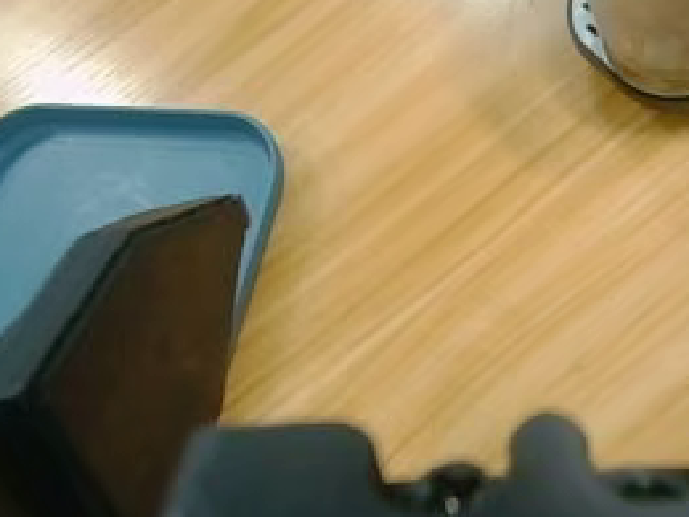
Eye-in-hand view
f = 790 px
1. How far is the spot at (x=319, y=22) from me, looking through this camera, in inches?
15.6in.
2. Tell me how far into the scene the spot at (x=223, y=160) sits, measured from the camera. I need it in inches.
15.0in.
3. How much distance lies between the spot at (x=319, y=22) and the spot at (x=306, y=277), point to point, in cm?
13.3cm.
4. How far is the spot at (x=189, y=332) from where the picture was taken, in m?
0.110m.
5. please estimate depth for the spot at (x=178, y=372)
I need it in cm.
10.6cm.
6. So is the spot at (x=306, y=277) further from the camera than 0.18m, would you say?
Yes.
